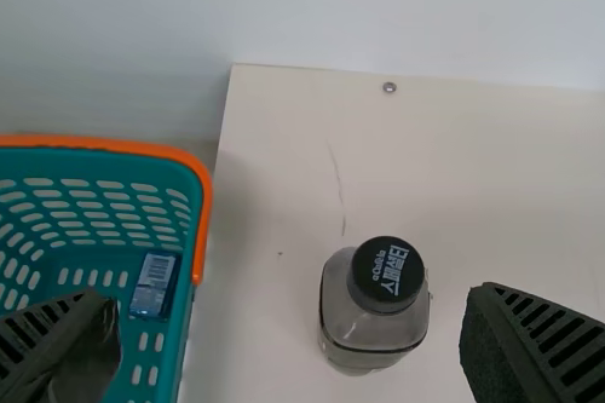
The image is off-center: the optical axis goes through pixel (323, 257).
How many mm is the bottle from the camera along each axis? The axes are x right, y down, z forward; give signed x, y, z.
=> (26, 20, 238)
